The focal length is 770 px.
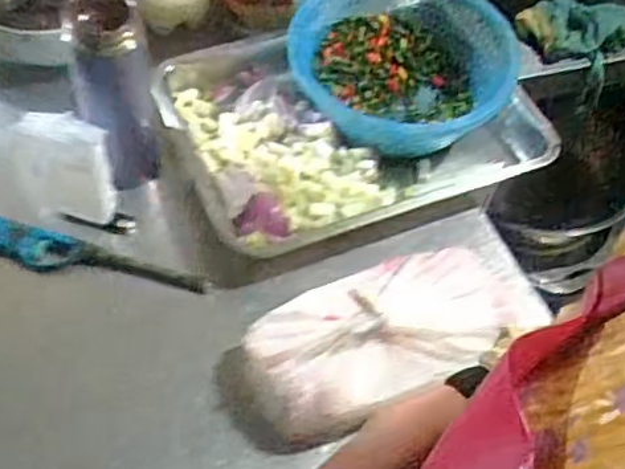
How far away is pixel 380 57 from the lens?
3.087ft

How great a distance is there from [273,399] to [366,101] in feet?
1.301

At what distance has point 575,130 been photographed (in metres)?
1.136

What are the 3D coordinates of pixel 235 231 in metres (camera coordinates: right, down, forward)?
(-0.078, -0.003, 0.768)

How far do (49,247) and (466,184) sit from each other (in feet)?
1.434

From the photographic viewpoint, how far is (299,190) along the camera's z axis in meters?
0.796

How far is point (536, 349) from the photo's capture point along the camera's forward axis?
314 millimetres

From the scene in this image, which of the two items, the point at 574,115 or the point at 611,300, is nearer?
the point at 611,300

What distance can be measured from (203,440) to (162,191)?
10.65 inches

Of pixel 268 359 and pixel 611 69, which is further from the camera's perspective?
pixel 611 69

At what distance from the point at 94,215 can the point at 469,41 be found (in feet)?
1.755

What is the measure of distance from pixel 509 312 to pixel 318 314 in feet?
0.591

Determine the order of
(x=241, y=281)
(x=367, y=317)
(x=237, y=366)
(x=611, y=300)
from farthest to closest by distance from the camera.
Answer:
(x=241, y=281)
(x=237, y=366)
(x=367, y=317)
(x=611, y=300)

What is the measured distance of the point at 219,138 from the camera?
0.857m

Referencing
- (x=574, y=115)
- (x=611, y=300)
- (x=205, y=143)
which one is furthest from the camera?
(x=574, y=115)

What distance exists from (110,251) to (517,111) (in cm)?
48.9

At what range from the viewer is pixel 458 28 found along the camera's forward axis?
1012 mm

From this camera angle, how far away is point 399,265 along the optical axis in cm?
72.7

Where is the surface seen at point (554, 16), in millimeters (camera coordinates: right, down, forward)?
(332, -300, 1071)

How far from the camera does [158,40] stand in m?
0.994

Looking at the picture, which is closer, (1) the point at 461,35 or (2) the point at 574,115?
(1) the point at 461,35

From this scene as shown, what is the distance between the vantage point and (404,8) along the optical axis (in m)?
0.977

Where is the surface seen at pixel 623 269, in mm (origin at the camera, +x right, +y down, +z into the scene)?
(127, 14, 319)
